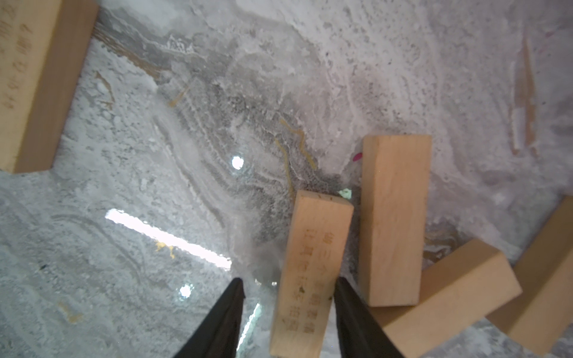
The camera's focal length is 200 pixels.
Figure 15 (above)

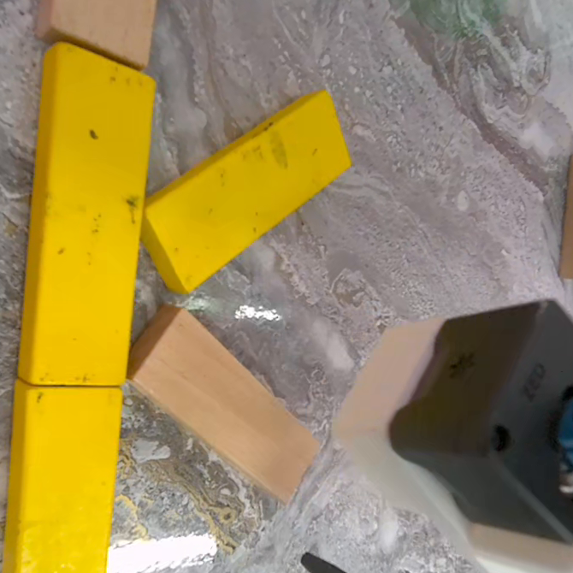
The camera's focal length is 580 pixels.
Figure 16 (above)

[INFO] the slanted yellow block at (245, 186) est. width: 3.1 cm
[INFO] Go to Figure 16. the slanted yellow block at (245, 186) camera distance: 20.3 cm
